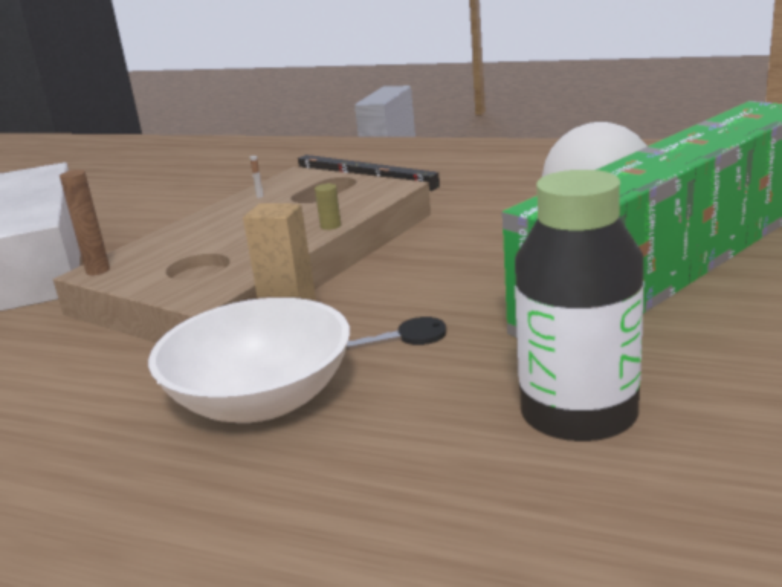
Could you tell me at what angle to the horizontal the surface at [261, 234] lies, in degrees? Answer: 90
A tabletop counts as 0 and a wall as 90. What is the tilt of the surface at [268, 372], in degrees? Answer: 0
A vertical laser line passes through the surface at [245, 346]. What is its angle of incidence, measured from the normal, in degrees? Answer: 47
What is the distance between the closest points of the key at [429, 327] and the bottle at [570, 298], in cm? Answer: 6.3
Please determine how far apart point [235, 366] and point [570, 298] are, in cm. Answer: 17.3
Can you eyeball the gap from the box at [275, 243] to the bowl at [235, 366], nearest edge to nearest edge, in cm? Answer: 1.1
